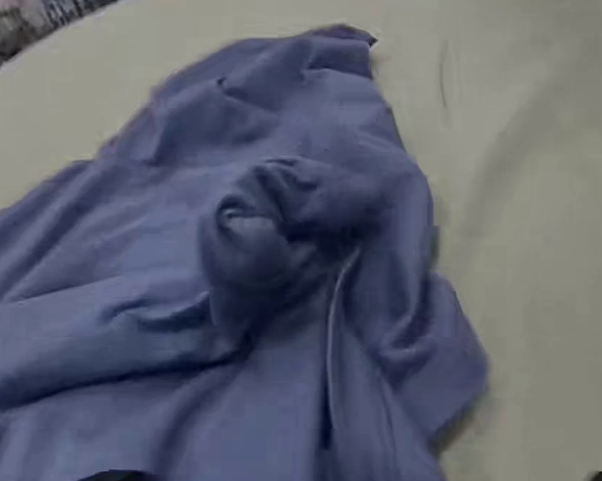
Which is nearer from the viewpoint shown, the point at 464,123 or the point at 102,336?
the point at 102,336

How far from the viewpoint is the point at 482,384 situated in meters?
0.113

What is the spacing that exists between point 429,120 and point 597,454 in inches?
7.10

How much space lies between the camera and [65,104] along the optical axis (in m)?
0.384

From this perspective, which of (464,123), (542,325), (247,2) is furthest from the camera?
(247,2)

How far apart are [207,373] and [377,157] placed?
11.1 cm

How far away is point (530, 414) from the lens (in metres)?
0.105

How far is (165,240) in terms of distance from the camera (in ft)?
0.522

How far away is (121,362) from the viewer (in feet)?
0.433

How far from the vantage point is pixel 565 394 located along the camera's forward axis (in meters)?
0.105

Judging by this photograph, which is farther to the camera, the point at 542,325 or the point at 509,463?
the point at 542,325

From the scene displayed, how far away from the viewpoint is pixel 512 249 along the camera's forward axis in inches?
5.75

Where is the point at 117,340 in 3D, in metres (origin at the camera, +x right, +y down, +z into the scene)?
(-0.066, 0.033, 0.134)

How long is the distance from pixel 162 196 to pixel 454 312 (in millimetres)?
120

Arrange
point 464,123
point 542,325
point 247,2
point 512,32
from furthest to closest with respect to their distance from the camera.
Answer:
point 247,2 > point 512,32 > point 464,123 > point 542,325

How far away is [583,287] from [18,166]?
424 mm

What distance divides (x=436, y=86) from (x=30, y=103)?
0.489 meters

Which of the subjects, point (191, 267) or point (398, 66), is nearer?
point (191, 267)

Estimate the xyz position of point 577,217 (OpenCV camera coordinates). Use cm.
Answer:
(11.7, -1.3, 14.8)

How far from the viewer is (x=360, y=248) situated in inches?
5.67

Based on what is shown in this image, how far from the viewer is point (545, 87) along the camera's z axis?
215 millimetres

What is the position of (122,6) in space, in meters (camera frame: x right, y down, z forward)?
(-0.383, -0.490, 0.727)
